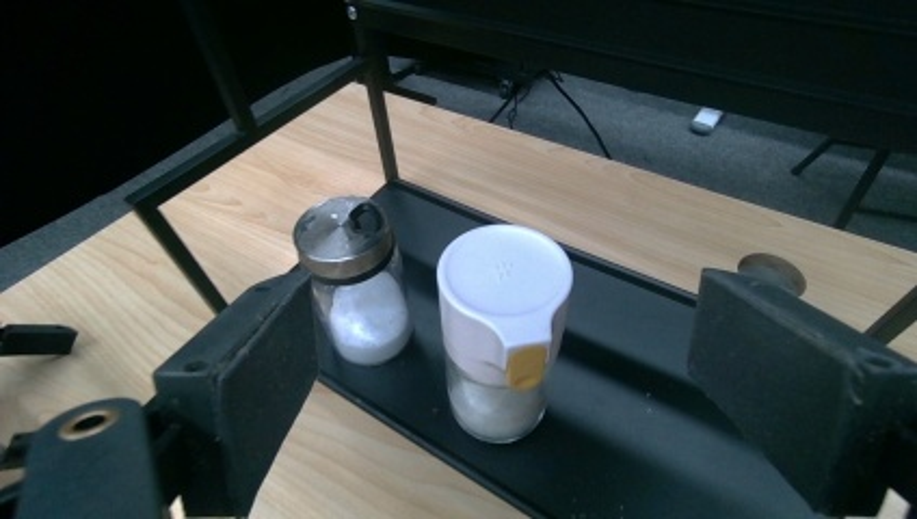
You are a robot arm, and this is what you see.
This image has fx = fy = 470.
- Checking: how far is the white-capped jar @ (502, 325) from the metal lid @ (342, 238) in mm? Digits only.
= 113
- The metal lid @ (342, 238) width in mm? Digits only.
= 51
